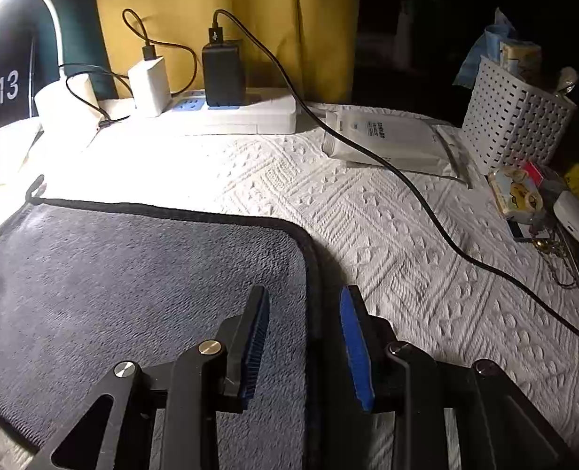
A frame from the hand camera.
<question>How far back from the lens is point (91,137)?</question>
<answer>0.286m.</answer>
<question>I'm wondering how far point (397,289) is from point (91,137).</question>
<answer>0.371m.</answer>
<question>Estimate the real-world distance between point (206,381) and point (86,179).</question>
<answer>0.268m.</answer>
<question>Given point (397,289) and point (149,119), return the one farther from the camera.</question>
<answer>Point (149,119).</answer>
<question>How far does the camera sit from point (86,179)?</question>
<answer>0.238m.</answer>
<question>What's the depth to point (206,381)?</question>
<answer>0.066m.</answer>
